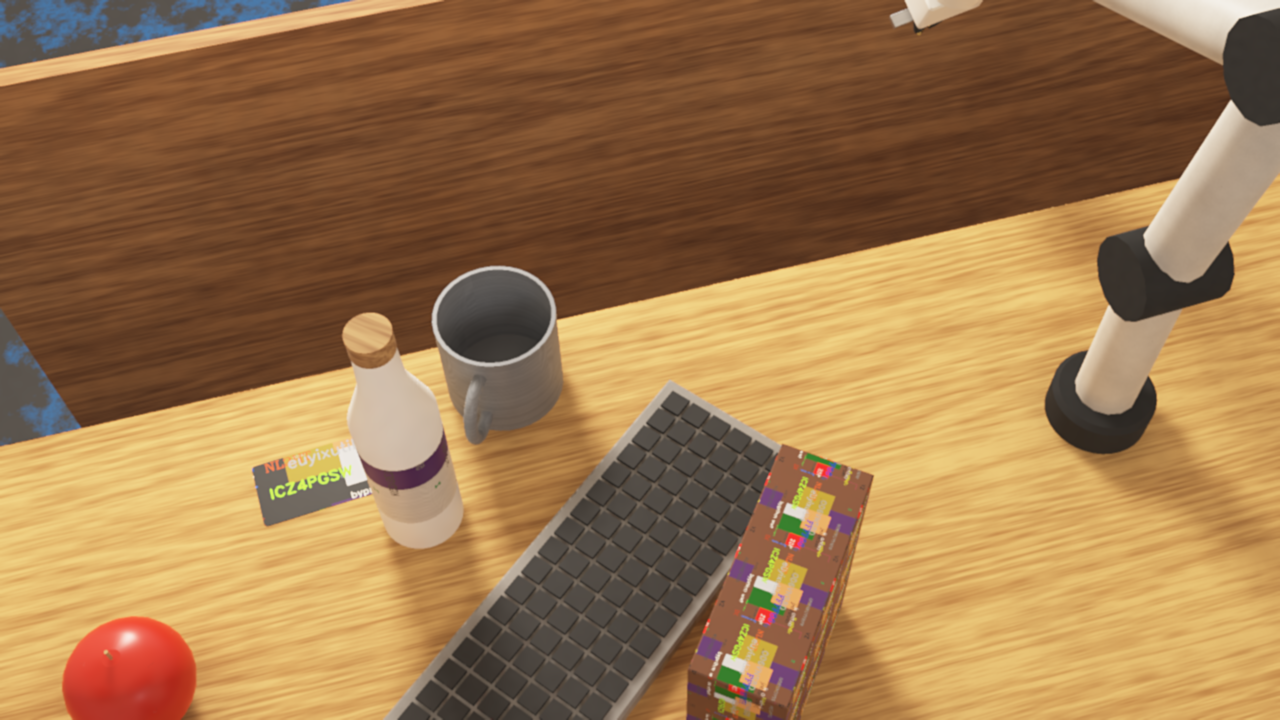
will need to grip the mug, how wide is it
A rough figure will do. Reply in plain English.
3 inches wide.

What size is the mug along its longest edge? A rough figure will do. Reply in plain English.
Looks like 5 inches.

